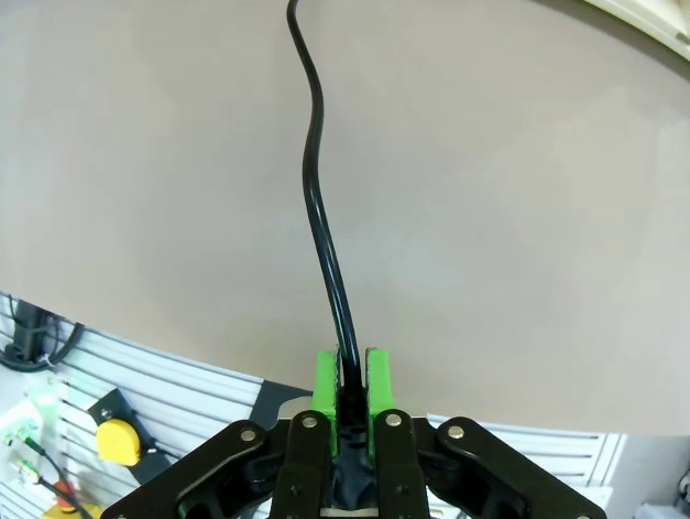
Camera distance of the surface at (156, 44), in centimetres? A rough figure will do. Say it as you would aloud.
Thirty-one centimetres.
Camera distance of the surface at (554, 489), in centimetres? A rough figure will do. Say it as you would aloud.
Seven centimetres.
Camera distance of the surface at (90, 239), in centimetres? A rough figure will do. Say it as you would aloud.
Thirty centimetres.
Camera distance of the surface at (396, 94), in centimetres? A rough figure will do. Say it as you would aloud.
Thirty-one centimetres.
Camera distance of the surface at (354, 267), in centimetres? A rough figure will do. Say it as you would aloud.
Thirty centimetres.
Camera distance of the surface at (160, 176), in centimetres? A rough figure will do. Say it as you would aloud.
Thirty centimetres.
In this picture, how far from the camera is the surface at (214, 223), in centimetres? A rough figure will do. Say it as you would aloud.
Thirty centimetres.
Length of the straight line joining the surface at (156, 44) and the surface at (160, 176), in centimetres? A rough figure will do. Say it as you would aloud.
Thirteen centimetres.
